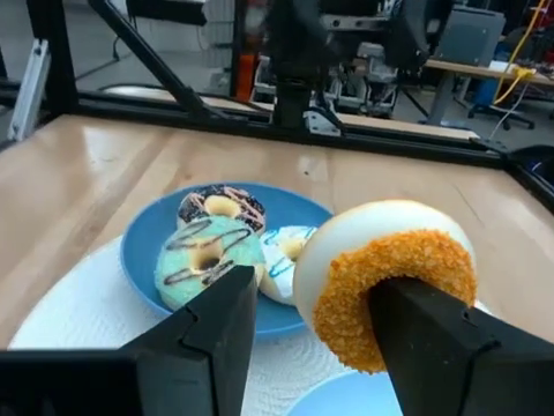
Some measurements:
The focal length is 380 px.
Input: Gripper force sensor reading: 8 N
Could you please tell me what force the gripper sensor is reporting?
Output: The gripper force sensor is reporting 8 N.
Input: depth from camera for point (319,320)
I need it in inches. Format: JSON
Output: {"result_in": 3.8}
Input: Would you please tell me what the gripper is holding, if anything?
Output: A donut with a crumbly orange coating
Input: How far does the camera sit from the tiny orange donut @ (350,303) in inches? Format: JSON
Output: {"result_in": 3.6}
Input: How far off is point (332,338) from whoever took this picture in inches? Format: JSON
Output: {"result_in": 3.8}
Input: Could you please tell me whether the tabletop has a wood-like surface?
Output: Yes, the tabletop has a light wood-like surface.
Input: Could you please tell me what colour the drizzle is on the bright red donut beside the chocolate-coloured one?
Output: The donut beside the chocolate-coloured one is actually mint green rather than bright red, and its drizzle is dark brown.
